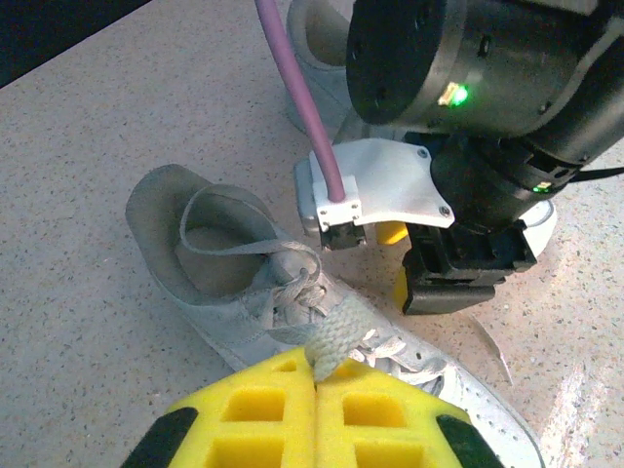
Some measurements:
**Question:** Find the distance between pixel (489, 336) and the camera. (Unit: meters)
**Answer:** The estimated depth of pixel (489, 336) from the camera is 0.281 m.

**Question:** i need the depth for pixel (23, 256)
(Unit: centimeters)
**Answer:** In camera coordinates, pixel (23, 256) has a depth of 32.2 cm.

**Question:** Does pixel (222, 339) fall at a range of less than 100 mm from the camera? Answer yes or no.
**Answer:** No.

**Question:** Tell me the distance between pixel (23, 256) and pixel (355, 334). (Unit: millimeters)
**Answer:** A string stretched from pixel (23, 256) to pixel (355, 334) would measure 356 mm.

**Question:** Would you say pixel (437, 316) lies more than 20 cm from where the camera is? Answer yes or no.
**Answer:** Yes.

